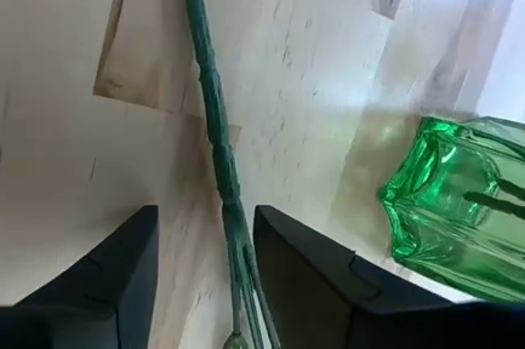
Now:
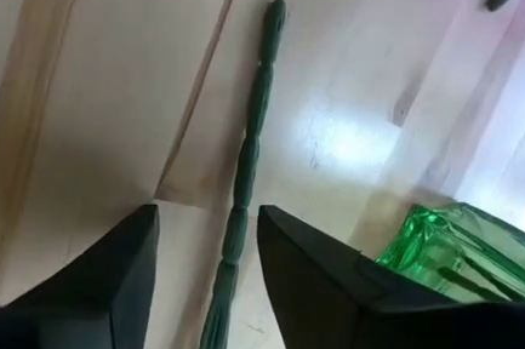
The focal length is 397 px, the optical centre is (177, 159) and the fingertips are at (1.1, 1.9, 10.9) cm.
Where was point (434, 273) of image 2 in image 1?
[460, 198]
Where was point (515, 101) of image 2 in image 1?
out of view
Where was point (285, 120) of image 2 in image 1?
[243, 5]
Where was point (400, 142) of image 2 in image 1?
[394, 37]
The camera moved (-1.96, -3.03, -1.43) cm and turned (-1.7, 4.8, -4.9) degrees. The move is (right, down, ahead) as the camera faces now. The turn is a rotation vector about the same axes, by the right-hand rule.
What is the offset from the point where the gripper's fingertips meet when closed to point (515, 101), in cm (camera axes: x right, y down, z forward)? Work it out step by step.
Same point in image 1: out of view, so can't triangulate
Estimated depth ≈ 16.9 cm
Right of the camera ≈ 14.6 cm
Down from the camera ≈ -2.5 cm
From the fingertips = (right, down, depth) − fingertips = (14.6, -2.5, 16.9) − (1.1, 1.9, 10.9) = (13.5, -4.4, 6.0) cm
Is that point where the fingertips would close? no
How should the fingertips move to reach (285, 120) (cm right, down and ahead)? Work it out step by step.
Same point in image 1: (243, 5)
Lens distortion: small
With the camera's turn undone = (243, 5) rotated by (1.7, -4.8, 4.9) degrees = (223, -2)
Disparity in y = -2 − 120 = -122 px
Pixels from centre = -2 − 159 = -161 px
Depth = (focal length × move down − pixels from centre × move ahead) ÷ disparity = (397 × (-3.03) − (-161) × (-1.43)) ÷ (-122) = (-1202.91 − 230.23) ÷ (-122) = -1433.14 ÷ (-122) = 11.7 cm
Right of the camera = (x − centre x) × depth ÷ focal length = (285 − 177) × 11.7 ÷ 397 = 3.2 cm
Down from the camera = (y − centre y) × depth ÷ focal length = (120 − 159) × 11.7 ÷ 397 = -1.1 cm
From the fingertips = (right, down, depth) − fingertips = (3.2, -1.1, 11.7) − (1.1, 1.9, 10.9) = (2.1, -3.0, 0.8) cm
Is that point where the fingertips would close? no
